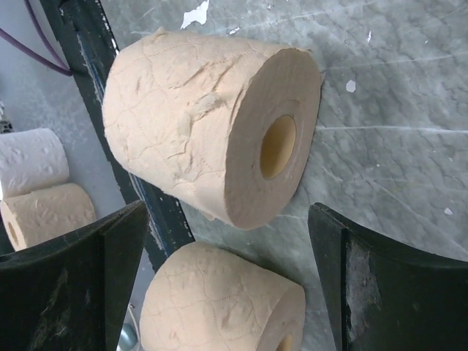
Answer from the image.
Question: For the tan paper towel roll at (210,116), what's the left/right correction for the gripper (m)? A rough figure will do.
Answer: Left by 0.01 metres.

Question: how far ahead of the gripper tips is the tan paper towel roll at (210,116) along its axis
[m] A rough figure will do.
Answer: 0.03 metres.

